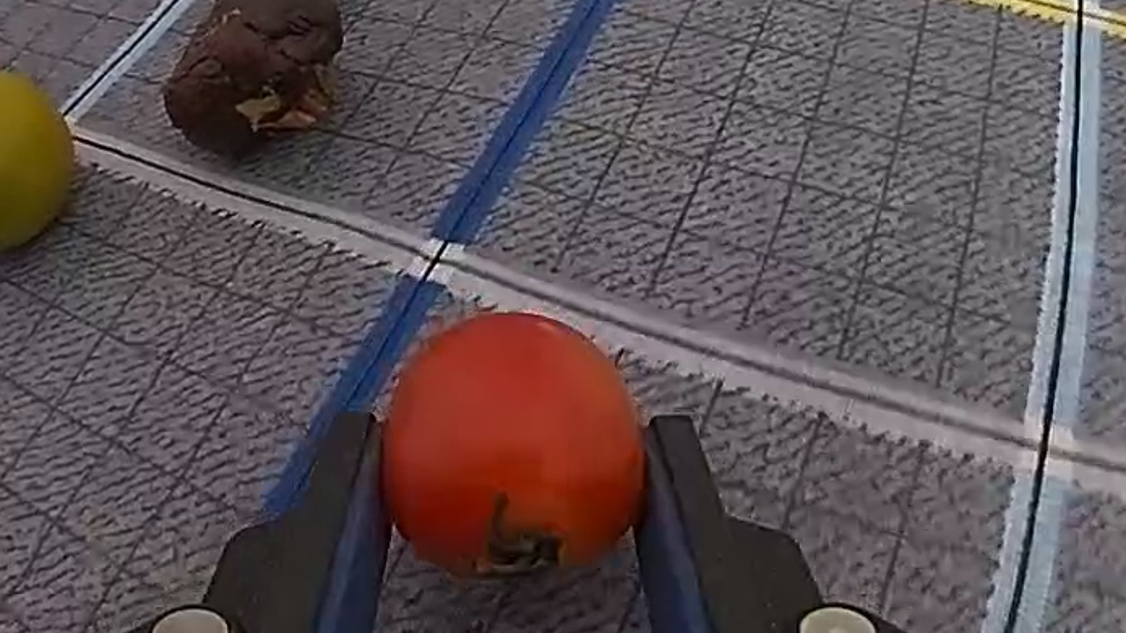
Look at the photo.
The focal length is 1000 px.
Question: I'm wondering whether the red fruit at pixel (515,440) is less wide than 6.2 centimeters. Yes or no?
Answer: yes

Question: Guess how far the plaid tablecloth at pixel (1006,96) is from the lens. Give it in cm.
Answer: 17.9

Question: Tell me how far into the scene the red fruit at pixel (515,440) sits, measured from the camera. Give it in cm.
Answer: 10.5

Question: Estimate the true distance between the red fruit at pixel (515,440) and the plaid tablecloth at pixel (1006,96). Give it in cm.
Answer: 13.0

